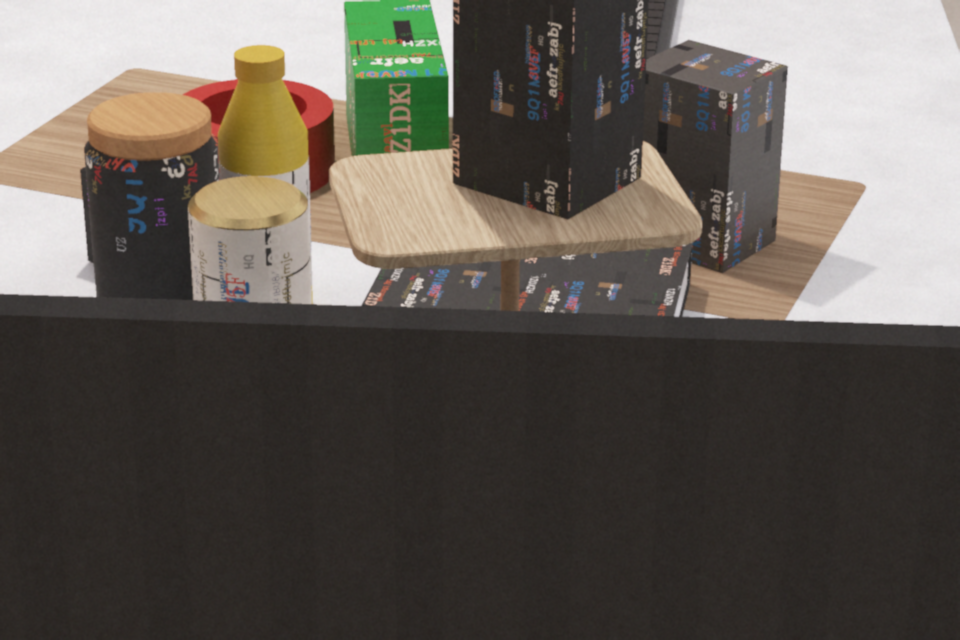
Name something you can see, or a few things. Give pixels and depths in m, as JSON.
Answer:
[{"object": "jar", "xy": [146, 191], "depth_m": 1.245}]

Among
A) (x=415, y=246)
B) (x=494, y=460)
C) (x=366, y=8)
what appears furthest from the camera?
(x=366, y=8)

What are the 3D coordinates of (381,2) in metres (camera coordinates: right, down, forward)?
(-0.071, -0.230, 1.601)

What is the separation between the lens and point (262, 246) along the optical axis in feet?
3.930

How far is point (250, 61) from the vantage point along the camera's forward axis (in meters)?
1.284

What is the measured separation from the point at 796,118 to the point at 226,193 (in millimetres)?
574

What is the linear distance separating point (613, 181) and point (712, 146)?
262 mm

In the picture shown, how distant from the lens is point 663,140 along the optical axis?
4.604ft

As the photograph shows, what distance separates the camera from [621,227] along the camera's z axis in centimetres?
110.1

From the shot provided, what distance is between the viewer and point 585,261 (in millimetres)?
1360

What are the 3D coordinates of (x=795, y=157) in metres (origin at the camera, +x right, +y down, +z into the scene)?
(0.226, -0.116, 1.583)

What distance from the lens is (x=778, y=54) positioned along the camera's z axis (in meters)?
1.770

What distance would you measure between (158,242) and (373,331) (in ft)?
1.154

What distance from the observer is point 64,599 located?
3.329 ft

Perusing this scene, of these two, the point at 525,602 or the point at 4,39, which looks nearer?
the point at 525,602

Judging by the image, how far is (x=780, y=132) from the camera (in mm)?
1417

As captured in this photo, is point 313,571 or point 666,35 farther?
point 666,35

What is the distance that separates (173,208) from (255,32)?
1.907 feet
